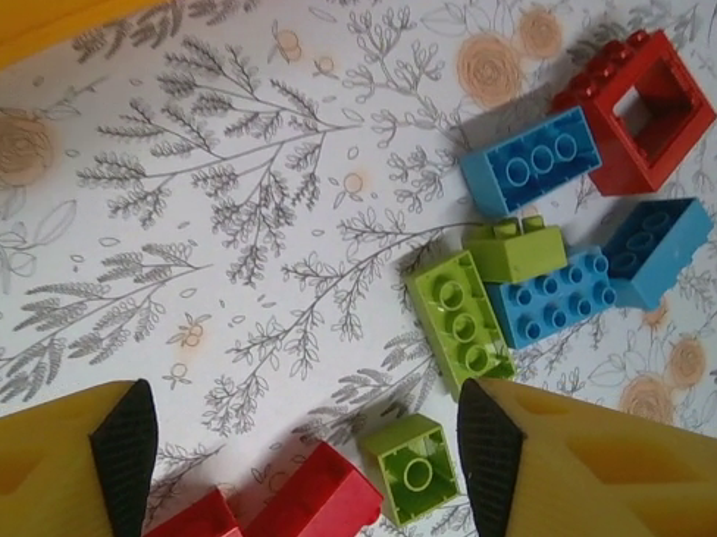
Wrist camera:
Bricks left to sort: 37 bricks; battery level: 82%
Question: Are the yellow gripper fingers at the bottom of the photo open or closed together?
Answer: The gripper fingers are open, with a wide gap between them.

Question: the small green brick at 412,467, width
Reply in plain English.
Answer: That'd be about 2.9 centimeters.

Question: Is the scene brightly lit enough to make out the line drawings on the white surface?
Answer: Yes, the lighting is bright enough to see the fine lines clearly.

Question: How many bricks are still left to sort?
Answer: 37 bricks

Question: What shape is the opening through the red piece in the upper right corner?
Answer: Roughly square

